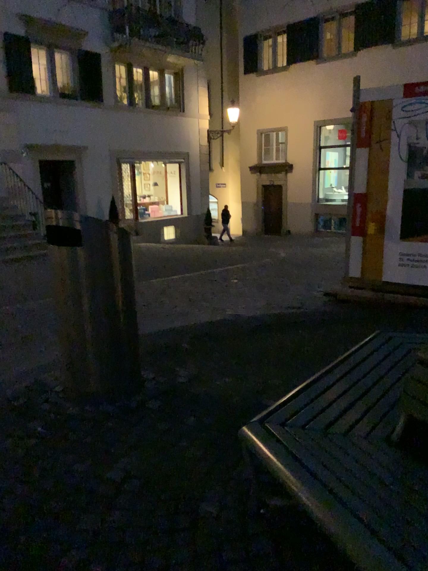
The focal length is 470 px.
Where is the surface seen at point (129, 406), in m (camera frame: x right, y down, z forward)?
(-0.51, 0.77, 2.86)

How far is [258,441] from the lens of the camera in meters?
1.70

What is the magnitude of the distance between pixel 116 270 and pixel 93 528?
1368mm

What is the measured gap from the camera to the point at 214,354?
3.80 meters

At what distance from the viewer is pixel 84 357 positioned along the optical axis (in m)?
2.87

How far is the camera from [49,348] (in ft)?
13.3

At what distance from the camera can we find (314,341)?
158 inches

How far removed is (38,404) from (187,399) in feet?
2.95

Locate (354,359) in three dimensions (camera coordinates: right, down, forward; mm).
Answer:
(742, 419, 2486)

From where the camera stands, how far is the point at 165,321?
4.69m

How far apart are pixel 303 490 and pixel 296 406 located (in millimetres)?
566

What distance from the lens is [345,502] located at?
137cm

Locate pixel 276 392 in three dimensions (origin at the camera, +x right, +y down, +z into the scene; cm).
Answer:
(41, 73, 304)

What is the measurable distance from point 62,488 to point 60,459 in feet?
0.75

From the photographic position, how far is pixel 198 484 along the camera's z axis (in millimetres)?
2094

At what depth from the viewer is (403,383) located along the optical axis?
2.19m

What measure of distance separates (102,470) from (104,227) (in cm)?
128

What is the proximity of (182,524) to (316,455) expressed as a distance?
2.11 ft
